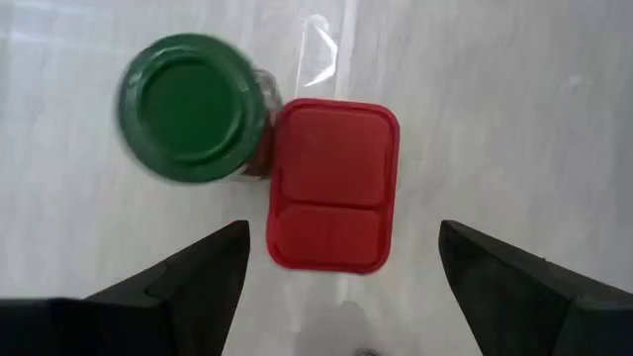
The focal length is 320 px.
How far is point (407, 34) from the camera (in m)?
0.204
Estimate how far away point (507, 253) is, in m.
0.079
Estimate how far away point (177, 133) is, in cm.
9.2
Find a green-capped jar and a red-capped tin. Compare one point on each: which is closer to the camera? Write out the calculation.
Green-capped jar: at (193, 107), depth: about 9.3 cm
Red-capped tin: at (333, 185), depth: about 11.9 cm
Comparison: 9.3 < 11.9
Closer: green-capped jar
